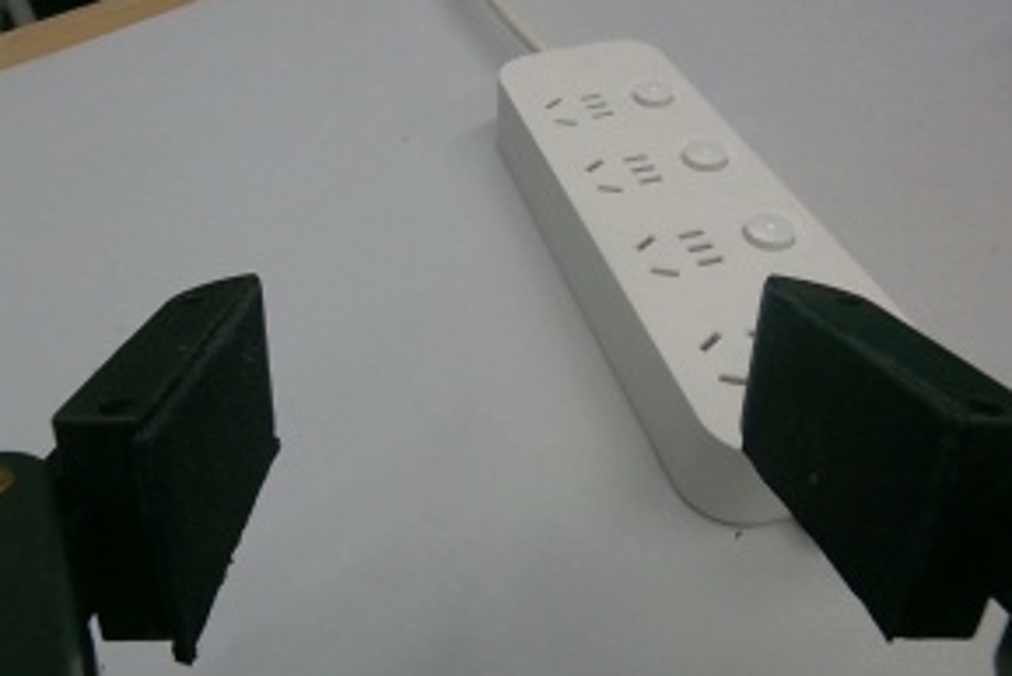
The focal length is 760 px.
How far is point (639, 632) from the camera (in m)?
0.180
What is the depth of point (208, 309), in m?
0.098
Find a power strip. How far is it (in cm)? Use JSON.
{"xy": [674, 222], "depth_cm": 23.4}
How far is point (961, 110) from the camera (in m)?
0.322
